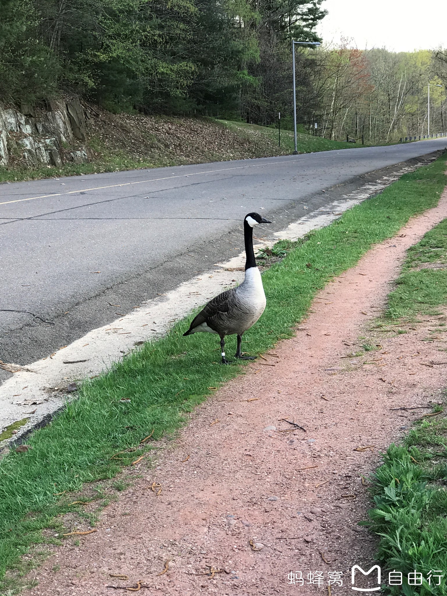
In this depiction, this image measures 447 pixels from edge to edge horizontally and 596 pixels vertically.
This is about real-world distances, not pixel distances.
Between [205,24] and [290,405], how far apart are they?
3812 cm

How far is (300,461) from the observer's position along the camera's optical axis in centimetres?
337

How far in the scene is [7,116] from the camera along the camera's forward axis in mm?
22732

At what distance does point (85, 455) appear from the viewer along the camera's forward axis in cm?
363

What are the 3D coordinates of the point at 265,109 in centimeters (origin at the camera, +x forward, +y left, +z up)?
(5428, -405, 1832)

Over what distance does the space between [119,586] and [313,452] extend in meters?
1.43

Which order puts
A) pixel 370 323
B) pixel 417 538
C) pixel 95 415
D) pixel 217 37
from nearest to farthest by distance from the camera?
pixel 417 538 → pixel 95 415 → pixel 370 323 → pixel 217 37

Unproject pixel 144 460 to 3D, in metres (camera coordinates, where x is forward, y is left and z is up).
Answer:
(3.55, 0.50, -1.03)

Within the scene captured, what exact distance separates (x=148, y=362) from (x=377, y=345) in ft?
6.84

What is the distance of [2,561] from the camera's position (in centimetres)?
269

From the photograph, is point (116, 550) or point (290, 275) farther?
point (290, 275)

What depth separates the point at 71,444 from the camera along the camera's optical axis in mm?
3761

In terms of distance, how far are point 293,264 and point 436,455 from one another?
520cm

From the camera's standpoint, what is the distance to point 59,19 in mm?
25920

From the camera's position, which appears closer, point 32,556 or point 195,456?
point 32,556

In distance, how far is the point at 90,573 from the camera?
258cm

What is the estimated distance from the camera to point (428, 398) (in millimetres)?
3918

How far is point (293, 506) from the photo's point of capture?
9.66 ft

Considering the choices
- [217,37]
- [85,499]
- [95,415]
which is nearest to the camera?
[85,499]

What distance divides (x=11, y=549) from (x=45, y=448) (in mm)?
1035

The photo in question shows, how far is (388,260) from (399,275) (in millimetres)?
942

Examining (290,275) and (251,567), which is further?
(290,275)

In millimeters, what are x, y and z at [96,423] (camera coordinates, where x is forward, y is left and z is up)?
(4027, 915, -906)
